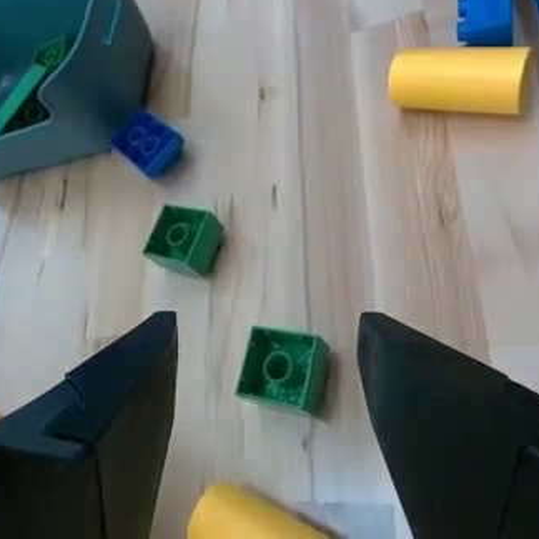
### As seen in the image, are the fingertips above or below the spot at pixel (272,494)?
above

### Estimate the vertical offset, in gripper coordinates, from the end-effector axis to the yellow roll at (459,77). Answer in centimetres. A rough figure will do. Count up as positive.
4

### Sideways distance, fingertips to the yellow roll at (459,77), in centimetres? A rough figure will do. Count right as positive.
10

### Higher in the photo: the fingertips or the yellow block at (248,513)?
the fingertips

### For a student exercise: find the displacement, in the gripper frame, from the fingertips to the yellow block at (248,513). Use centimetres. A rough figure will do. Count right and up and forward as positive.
[0, -11, 6]

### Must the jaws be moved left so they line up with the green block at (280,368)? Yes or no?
no

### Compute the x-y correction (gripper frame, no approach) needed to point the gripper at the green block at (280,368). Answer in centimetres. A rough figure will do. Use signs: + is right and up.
[2, -8]

